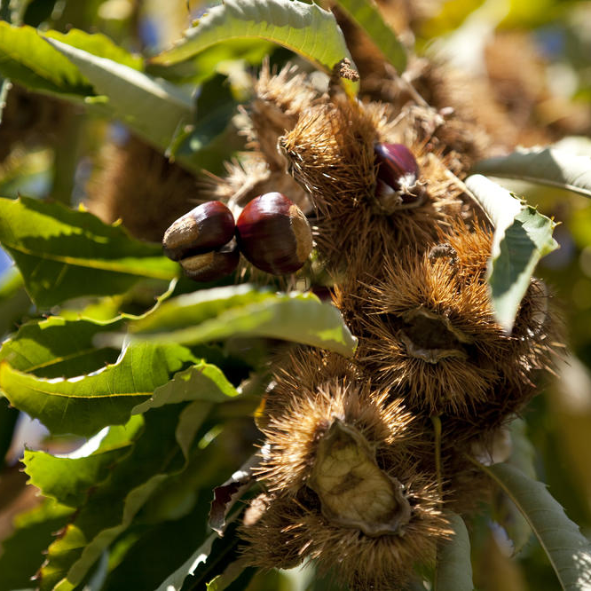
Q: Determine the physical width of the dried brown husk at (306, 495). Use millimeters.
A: It measures about 77 mm.
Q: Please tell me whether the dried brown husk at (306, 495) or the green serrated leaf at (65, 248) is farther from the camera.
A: The green serrated leaf is deeper.
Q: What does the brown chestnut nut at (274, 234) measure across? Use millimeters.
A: Approximately 27 mm.
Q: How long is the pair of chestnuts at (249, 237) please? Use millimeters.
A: Estimated 49 mm.
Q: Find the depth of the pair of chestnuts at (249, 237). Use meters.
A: Maybe 0.397 m.
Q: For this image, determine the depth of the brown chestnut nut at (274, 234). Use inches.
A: The camera is 15.4 in from the brown chestnut nut at (274, 234).
